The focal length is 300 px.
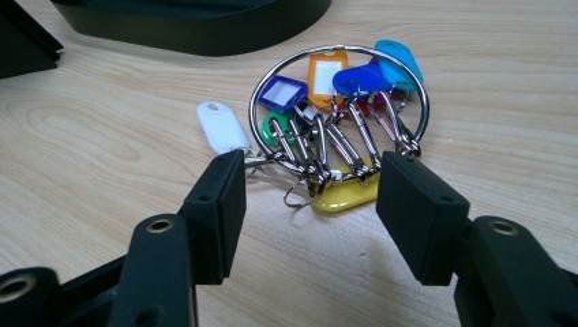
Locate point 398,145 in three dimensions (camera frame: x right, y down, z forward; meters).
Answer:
(0.050, -0.008, 0.134)

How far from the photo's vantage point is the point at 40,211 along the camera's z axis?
161 millimetres

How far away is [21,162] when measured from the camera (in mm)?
188

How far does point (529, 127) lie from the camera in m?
0.139

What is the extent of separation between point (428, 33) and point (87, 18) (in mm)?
277

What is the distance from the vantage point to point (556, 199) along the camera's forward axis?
0.386 feet

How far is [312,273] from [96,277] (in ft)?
0.251

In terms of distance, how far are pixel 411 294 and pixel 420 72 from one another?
0.113m

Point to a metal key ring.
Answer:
(341,102)

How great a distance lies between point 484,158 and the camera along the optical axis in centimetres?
13.4

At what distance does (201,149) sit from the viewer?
0.548 feet

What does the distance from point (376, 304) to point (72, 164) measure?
0.608 feet

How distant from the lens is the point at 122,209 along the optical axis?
152 millimetres

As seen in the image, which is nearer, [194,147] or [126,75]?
[194,147]

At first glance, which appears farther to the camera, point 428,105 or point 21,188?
point 21,188

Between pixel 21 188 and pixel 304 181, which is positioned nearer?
pixel 304 181

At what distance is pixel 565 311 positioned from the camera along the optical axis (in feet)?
0.149

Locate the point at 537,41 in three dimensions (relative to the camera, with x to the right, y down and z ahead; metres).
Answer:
(0.146, -0.071, 0.172)
